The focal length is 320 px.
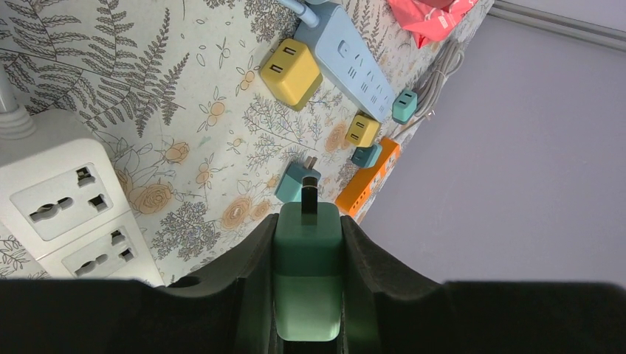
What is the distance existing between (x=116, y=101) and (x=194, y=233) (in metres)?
0.149

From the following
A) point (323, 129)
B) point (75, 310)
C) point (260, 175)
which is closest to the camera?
point (75, 310)

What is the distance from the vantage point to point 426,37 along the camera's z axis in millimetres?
416

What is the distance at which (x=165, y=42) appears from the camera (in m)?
0.183

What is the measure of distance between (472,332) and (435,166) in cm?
81.0

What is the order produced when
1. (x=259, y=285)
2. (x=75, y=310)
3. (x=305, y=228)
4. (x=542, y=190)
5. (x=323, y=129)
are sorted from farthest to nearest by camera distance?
1. (x=542, y=190)
2. (x=323, y=129)
3. (x=305, y=228)
4. (x=259, y=285)
5. (x=75, y=310)

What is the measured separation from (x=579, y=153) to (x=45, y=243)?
873mm

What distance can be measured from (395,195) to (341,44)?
0.593m

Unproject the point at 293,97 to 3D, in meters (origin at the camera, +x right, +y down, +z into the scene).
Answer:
(-0.018, -0.069, 0.263)

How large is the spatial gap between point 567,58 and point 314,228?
86.6 centimetres

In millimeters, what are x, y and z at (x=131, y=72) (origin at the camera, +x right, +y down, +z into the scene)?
(-103, -61, 177)

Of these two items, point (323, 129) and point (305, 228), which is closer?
point (305, 228)

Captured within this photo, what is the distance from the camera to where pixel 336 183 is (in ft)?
1.699

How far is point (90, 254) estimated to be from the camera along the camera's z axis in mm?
179

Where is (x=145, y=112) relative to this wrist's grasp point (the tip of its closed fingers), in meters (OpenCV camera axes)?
(-0.103, -0.061, 0.046)

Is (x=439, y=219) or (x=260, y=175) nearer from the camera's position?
(x=260, y=175)

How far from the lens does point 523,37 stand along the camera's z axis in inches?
29.46

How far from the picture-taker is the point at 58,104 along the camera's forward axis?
0.157m

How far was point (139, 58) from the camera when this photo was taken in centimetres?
17.6

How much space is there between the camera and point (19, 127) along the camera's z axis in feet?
0.448

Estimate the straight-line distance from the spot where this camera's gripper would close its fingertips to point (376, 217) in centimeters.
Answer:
70.1

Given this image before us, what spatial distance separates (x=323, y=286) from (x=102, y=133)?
15.6 cm

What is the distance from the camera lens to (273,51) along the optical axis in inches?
10.03

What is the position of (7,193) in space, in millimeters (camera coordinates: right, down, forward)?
(-129, 5, 132)

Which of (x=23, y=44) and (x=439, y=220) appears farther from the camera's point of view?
(x=439, y=220)

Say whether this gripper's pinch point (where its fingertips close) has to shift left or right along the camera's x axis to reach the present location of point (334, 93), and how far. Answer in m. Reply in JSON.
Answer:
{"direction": "right", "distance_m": 0.025}

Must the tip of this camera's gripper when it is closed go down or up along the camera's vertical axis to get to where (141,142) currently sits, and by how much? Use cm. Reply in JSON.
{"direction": "up", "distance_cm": 4.3}
